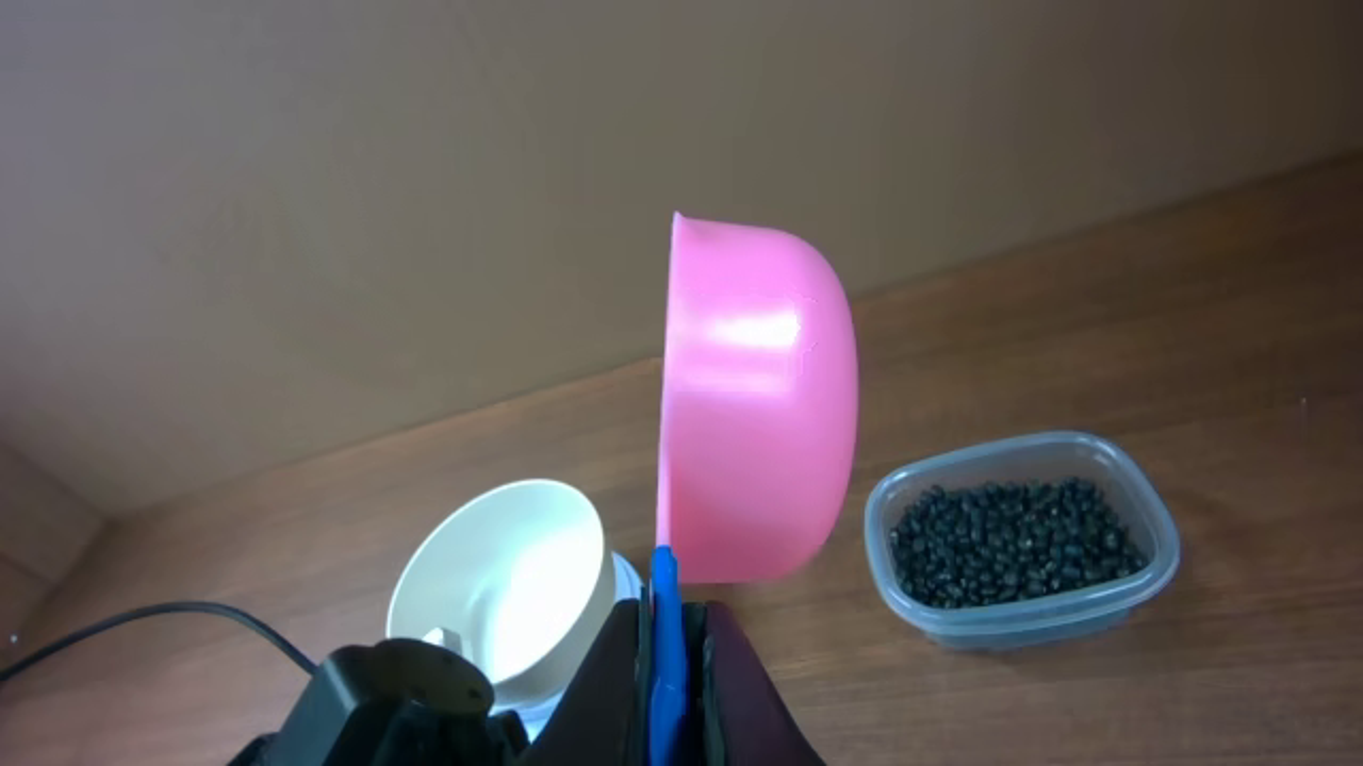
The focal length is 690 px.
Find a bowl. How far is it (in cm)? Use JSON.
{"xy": [1053, 456], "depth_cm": 43.3}
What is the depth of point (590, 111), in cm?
59.3
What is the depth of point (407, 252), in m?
0.687
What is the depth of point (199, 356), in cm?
77.9
